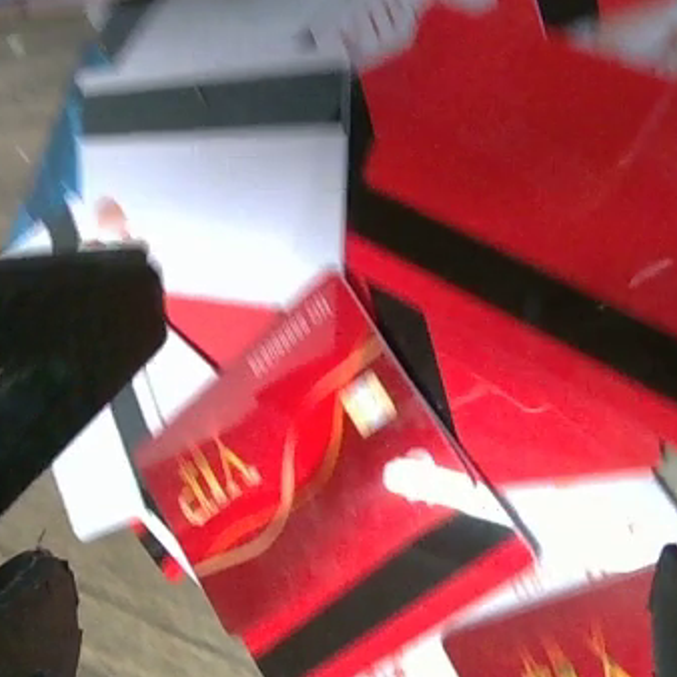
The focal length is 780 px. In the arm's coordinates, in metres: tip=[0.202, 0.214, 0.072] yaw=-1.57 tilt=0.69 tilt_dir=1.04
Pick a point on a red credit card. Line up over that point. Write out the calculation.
Red credit card: at (335, 525)
Where the gripper would land: (549, 477)
Gap right in the picture ≈ -0.049 m
Gap up in the picture ≈ -0.020 m
Picture right, in the arm's axes = (cos(yaw), sin(yaw)) = (cos(-1.57), sin(-1.57)) = (0.001, -1.000)
Picture up, in the arm's axes = (-sin(yaw), cos(yaw)) = (1.000, 0.001)
Move = gap right × picture right + gap up × picture up = -0.049 × (0.001, -1.000) + (-0.020) × (1.000, 0.001) = (-0.020, 0.049) m
Target = tip + move = (0.202, 0.214) + (-0.020, 0.049) = (0.182, 0.263) m
Length of the move = √((-0.020)² + 0.049²) = 0.053 m
Lined up before moving (within 0.02 m)? 0.053 ≥ 0.02, so no
